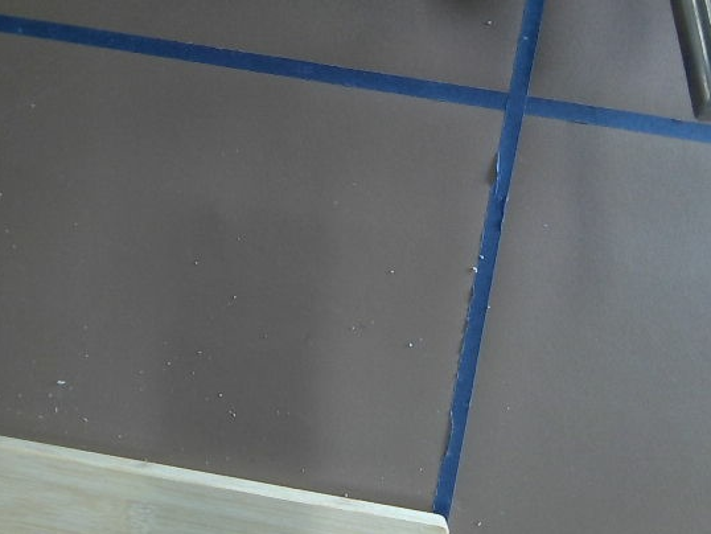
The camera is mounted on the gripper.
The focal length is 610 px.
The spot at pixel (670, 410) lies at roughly 349 millimeters from the camera.
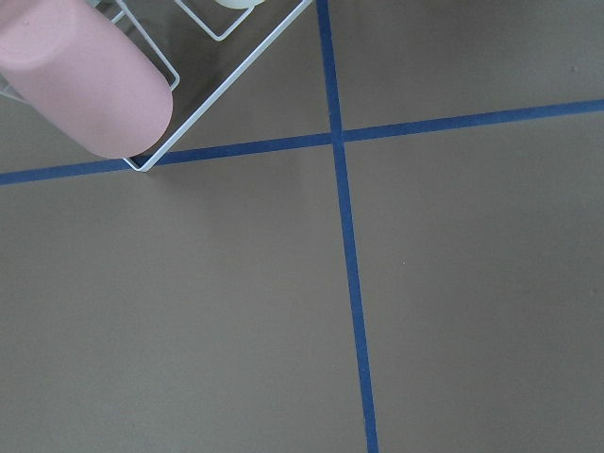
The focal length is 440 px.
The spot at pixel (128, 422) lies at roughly 399 millimeters from the camera.
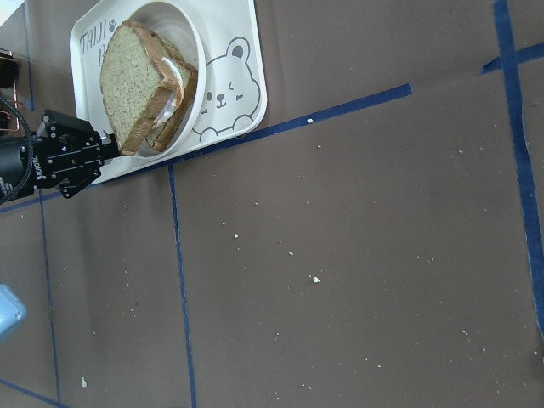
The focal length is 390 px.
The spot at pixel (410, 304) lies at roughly 336 millimeters from the camera.
